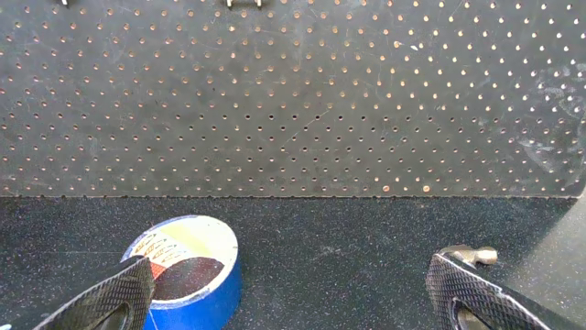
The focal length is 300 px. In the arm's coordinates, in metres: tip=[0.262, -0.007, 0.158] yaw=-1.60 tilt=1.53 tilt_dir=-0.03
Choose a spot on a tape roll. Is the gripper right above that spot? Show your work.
Tape roll: pixel (188, 246)
Spot straight below the gripper: below the image
Gap right in the image ≈ -0.094 m
Gap up in the image ≈ 0.124 m
Image right, in the arm's axes = (cos(yaw), sin(yaw)) = (cos(-1.60), sin(-1.60)) = (-0.029, -1.000)
Image up, in the arm's axes = (-sin(yaw), cos(yaw)) = (1.000, -0.029)
Move = gap right × image right + gap up × image up = -0.094 × (-0.029, -1.000) + 0.124 × (1.000, -0.029) = (0.127, 0.090) m
New position = tip + move = (0.262, -0.007) + (0.127, 0.090) = (0.389, 0.083) m
Length of the move = √(0.127² + 0.090²) = 0.156 m
Lined up (within 0.02 m)? 0.156 ≥ 0.02, so no
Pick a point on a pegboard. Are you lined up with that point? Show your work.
Pegboard: pixel (181, 97)
Spot straight below the gripper: below the image
Gap right in the image ≈ -0.122 m
Gap up in the image ≈ 0.241 m
Image right, in the arm's axes = (cos(yaw), sin(yaw)) = (cos(-1.60), sin(-1.60)) = (-0.029, -1.000)
Image up, in the arm's axes = (-sin(yaw), cos(yaw)) = (1.000, -0.029)
Move = gap right × image right + gap up × image up = -0.122 × (-0.029, -1.000) + 0.241 × (1.000, -0.029) = (0.245, 0.115) m
New position = tip + move = (0.262, -0.007) + (0.245, 0.115) = (0.507, 0.108) m
Length of the move = √(0.245² + 0.115²) = 0.271 m
Lined up (within 0.02 m)? 0.271 ≥ 0.02, so no
